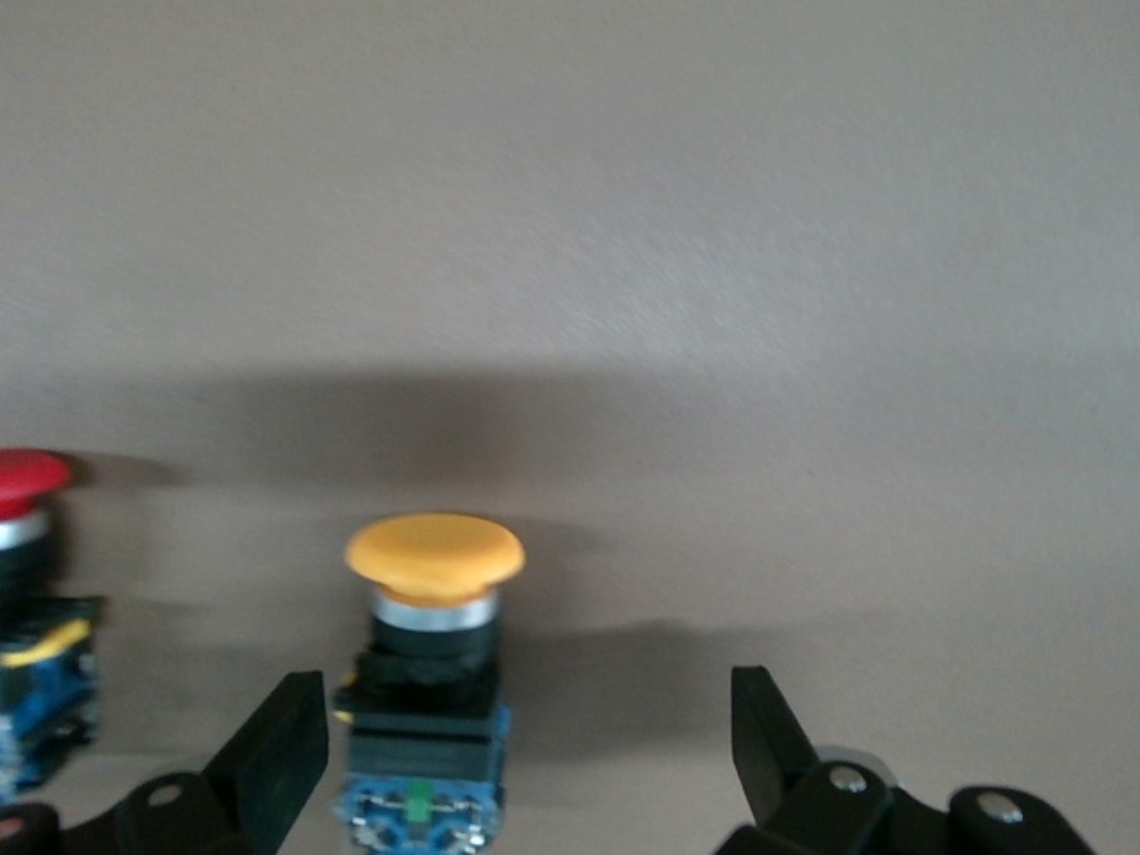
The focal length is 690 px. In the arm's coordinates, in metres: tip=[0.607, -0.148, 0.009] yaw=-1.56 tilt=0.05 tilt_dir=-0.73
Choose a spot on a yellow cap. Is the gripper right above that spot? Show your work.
Yellow cap: at (430, 560)
Where the gripper would land: (530, 646)
Gap right in the image ≈ -0.023 m
Gap up in the image ≈ 0.030 m
Image right, in the arm's axes = (cos(yaw), sin(yaw)) = (cos(-1.56), sin(-1.56)) = (0.011, -1.000)
Image up, in the arm's axes = (-sin(yaw), cos(yaw)) = (1.000, 0.011)
Move = gap right · image right + gap up · image up = -0.023 · (0.011, -1.000) + 0.030 · (1.000, 0.011) = (0.030, 0.023) m
Goal = tip + move = (0.607, -0.148) + (0.030, 0.023) = (0.637, -0.125) m
Length of the move = √(0.030² + 0.023²) = 0.038 m
Lined up (within 0.02 m)? 0.038 ≥ 0.02, so no
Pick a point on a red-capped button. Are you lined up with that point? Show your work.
Red-capped button: at (29, 472)
Where the gripper would land: (530, 646)
Gap right in the image ≈ -0.118 m
Gap up in the image ≈ 0.051 m
Image right, in the arm's axes = (cos(yaw), sin(yaw)) = (cos(-1.56), sin(-1.56)) = (0.011, -1.000)
Image up, in the arm's axes = (-sin(yaw), cos(yaw)) = (1.000, 0.011)
Move = gap right · image right + gap up · image up = -0.118 · (0.011, -1.000) + 0.051 · (1.000, 0.011) = (0.050, 0.119) m
Goal = tip + move = (0.607, -0.148) + (0.050, 0.119) = (0.657, -0.029) m
Length of the move = √(0.050² + 0.119²) = 0.129 m
Lined up (within 0.02 m)? 0.129 ≥ 0.02, so no
